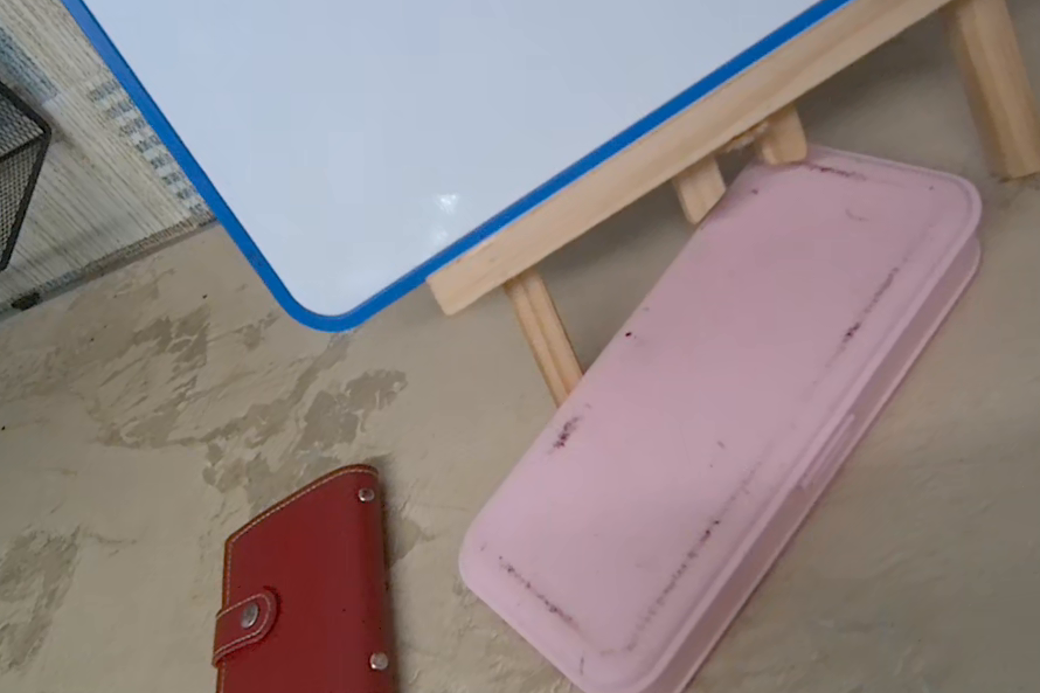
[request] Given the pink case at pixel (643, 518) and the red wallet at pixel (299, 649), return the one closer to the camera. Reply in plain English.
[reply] The pink case at pixel (643, 518) and the red wallet at pixel (299, 649) differ in depth, and the closer of them is the pink case.
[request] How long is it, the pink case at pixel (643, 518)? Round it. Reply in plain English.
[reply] In real life, the pink case at pixel (643, 518) is about 20 centimetres long.
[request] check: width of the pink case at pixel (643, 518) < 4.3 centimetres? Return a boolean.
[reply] False
